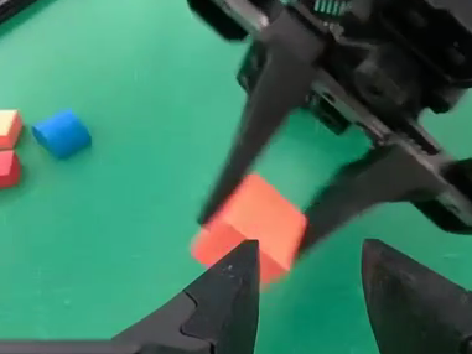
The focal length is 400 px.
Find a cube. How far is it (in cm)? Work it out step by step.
Pixel: (250, 229)
Opposite edges: (220, 210), (289, 269)
Size in the image = √((289 - 220)² + (269 - 210)²) = 91 px
Physical size ≈ 3.3 cm
Distance = focal length · physical size / size in the image = 400 · 3.3 / 91 = 14.5 cm
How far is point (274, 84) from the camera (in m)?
0.149
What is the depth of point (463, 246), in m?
0.295
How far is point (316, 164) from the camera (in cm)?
33.7
